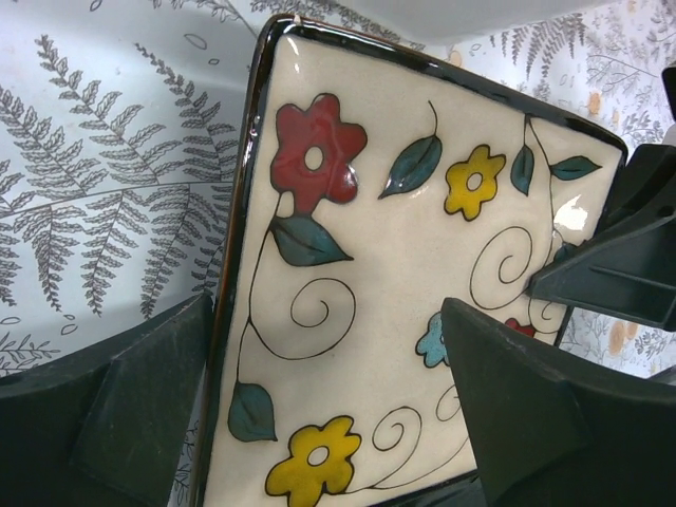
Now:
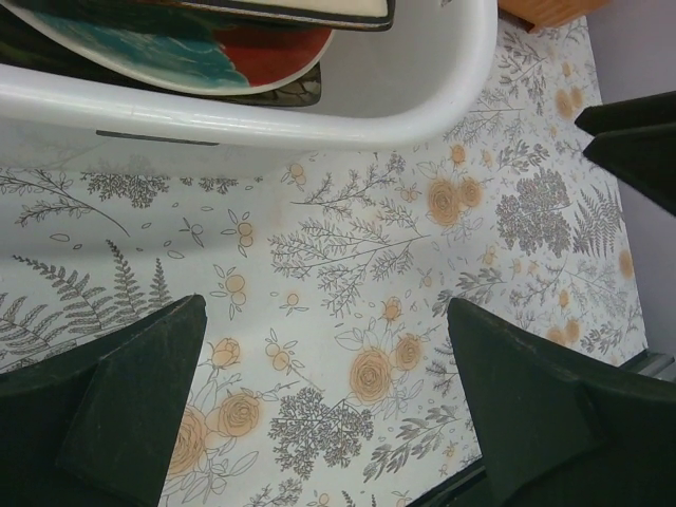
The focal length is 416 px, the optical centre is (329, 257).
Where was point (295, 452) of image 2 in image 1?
hidden
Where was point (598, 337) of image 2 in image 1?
[648, 341]
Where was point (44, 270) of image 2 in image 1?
[170, 79]
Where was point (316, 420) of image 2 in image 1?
hidden
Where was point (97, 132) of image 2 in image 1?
out of view
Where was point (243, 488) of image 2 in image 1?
hidden
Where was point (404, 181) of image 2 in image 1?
hidden
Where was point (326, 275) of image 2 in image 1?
hidden
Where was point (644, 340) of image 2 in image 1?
out of view
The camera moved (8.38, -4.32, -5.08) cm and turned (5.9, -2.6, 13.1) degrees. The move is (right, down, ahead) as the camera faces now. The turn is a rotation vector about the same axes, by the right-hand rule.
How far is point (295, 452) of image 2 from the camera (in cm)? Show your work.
In image 1: hidden, so can't triangulate
Estimated depth ≈ 27.7 cm
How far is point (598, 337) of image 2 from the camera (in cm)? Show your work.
In image 1: (648, 341)
Lens distortion: small
With the camera's turn undone = (648, 341) rotated by (-5.9, 2.6, -13.1) degrees = (702, 308)
Shift in x = 702 − 598 = 104 px
Pixels from centre = 702 − 329 = 373 px
Depth = (focal length × move right − pixels from centre × move ahead) / shift = (416 × 8.38 − 373 × (-5.08)) / 104 = (3486.08 − (-1894.84)) / 104 = 5380.92 / 104 = 51.7 cm
